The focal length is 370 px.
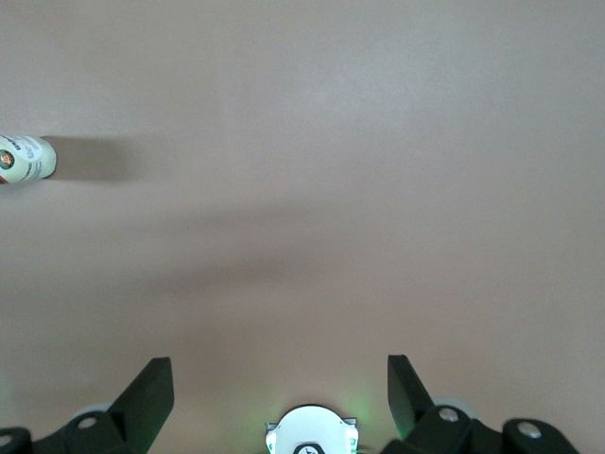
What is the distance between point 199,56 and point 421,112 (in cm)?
37.4

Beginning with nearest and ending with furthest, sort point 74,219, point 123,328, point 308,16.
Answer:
point 308,16
point 74,219
point 123,328

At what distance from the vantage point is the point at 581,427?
0.740 metres

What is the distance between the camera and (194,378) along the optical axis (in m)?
0.735

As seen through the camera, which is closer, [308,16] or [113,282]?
[308,16]

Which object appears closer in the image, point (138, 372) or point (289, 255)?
point (289, 255)

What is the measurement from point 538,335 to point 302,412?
1.585 ft

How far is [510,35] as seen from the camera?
574 mm

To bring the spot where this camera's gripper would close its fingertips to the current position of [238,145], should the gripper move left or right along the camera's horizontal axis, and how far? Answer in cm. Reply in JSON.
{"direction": "left", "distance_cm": 10.2}

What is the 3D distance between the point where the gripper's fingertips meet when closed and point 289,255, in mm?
505

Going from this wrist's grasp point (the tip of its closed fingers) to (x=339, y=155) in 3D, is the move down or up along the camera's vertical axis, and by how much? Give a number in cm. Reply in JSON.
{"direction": "up", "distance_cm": 18.4}

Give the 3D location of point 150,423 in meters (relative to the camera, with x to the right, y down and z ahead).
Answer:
(-0.054, 0.069, 0.128)

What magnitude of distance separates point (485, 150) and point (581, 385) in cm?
51.4

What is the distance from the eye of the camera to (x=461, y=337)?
0.699 metres

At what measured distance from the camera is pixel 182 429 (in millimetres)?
766

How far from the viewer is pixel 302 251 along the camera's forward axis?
26.21 inches

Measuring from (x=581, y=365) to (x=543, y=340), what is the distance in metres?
0.099

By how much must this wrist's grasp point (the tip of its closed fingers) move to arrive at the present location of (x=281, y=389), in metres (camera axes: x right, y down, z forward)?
(-0.037, 0.265, 0.573)

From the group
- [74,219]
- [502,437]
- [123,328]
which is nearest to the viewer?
[502,437]

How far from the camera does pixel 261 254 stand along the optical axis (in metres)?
0.669

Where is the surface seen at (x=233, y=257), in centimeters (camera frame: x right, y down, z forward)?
(-13.0, 5.4, 67.2)

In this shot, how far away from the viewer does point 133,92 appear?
606 millimetres

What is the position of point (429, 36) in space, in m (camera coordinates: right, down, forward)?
(0.198, -0.305, 0.576)

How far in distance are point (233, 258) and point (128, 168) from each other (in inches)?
9.51

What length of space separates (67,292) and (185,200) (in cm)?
30.3

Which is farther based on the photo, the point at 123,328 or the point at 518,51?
the point at 123,328

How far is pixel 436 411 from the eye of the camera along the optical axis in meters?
0.106
